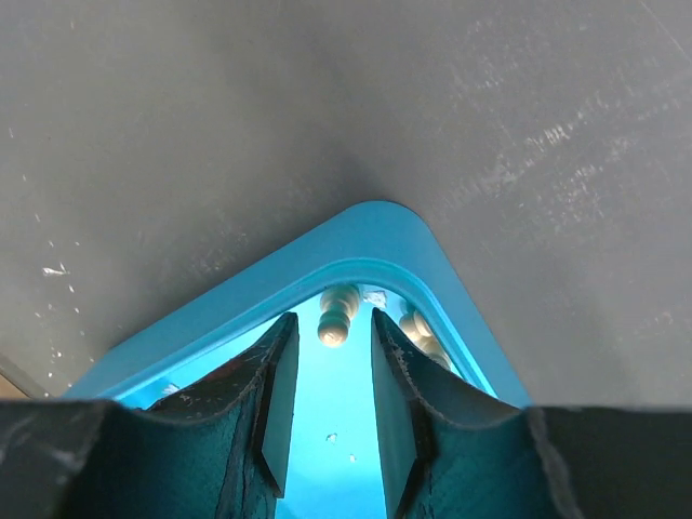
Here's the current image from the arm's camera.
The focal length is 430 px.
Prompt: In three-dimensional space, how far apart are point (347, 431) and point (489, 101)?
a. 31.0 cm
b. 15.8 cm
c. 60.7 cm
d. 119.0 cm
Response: b. 15.8 cm

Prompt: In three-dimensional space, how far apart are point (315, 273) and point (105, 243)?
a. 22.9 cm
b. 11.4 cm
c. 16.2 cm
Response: b. 11.4 cm

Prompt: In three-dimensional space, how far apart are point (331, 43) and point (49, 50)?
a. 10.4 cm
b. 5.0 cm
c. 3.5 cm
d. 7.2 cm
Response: a. 10.4 cm

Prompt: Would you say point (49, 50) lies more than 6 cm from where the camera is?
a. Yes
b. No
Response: a. Yes

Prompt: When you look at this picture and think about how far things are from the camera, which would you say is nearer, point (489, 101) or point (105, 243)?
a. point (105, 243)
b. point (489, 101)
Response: b. point (489, 101)

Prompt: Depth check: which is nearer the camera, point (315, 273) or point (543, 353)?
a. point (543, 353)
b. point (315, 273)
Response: b. point (315, 273)

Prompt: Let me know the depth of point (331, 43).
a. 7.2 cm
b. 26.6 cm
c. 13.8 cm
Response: c. 13.8 cm

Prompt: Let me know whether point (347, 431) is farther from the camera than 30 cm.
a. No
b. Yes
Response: a. No

